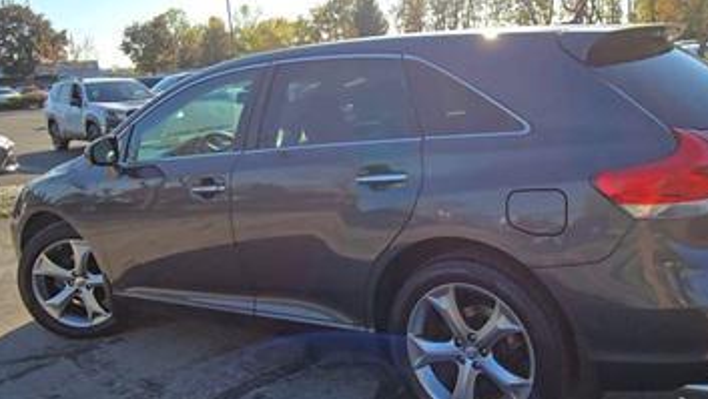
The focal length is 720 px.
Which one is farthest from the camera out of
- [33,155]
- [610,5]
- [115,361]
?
[610,5]

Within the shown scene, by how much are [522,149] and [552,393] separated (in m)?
0.94

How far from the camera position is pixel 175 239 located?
3913mm

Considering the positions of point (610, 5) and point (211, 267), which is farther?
point (610, 5)

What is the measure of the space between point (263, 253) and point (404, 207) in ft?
2.91

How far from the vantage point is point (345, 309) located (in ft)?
10.7

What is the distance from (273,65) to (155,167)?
900 millimetres

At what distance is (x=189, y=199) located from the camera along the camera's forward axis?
3797 mm

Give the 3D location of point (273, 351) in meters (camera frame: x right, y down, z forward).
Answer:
(-0.43, 0.85, 4.07)

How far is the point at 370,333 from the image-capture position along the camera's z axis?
325cm

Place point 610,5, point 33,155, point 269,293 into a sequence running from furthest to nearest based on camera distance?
point 610,5 > point 33,155 > point 269,293

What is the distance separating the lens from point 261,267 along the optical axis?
354 cm

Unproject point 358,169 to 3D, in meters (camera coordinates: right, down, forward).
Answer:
(0.02, -0.13, 3.10)

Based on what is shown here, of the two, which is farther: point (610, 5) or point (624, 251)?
point (610, 5)

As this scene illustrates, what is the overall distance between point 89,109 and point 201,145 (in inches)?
559

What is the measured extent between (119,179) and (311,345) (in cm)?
143

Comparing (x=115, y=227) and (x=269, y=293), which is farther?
(x=115, y=227)

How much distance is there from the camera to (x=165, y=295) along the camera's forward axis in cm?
406

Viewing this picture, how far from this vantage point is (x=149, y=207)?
13.1 ft

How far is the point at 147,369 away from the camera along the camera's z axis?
13.2 feet

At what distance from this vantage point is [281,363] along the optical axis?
3894 millimetres

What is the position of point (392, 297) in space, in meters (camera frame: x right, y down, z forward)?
(0.17, 0.43, 3.15)

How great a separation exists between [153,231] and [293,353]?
1.01 meters
